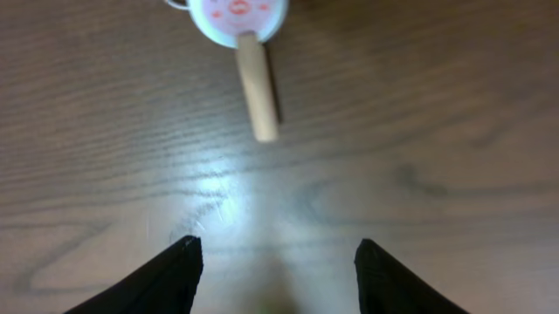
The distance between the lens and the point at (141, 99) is 168 mm.
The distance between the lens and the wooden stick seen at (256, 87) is 156 mm.
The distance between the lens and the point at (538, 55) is 164 mm.
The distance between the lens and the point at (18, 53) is 157 mm.
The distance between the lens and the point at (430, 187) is 198 mm.
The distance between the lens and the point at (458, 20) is 156 mm.
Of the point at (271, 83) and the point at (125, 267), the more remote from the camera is the point at (125, 267).
